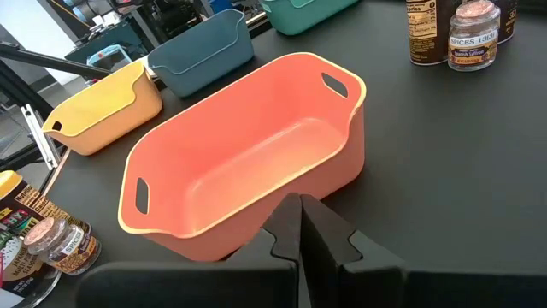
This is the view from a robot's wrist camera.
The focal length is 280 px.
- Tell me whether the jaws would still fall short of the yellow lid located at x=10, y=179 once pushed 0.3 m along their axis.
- No
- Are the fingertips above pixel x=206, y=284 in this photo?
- Yes.
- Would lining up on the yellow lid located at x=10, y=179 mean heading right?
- No
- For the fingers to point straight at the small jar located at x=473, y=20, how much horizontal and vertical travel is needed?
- To point right at the small jar located at x=473, y=20, I need to shift 0.174 m right and 0.083 m up.
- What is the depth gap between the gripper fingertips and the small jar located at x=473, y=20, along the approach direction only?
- Along the gripper's pointing direction, the small jar located at x=473, y=20 lies ahead of the fingertips by 0.186 m.
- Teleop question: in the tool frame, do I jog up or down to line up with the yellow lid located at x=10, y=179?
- In the tool frame, pointing straight at the yellow lid located at x=10, y=179 requires the gripper to move down.
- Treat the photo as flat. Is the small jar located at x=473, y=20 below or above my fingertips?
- In the photo, the small jar located at x=473, y=20 is above the fingertips.
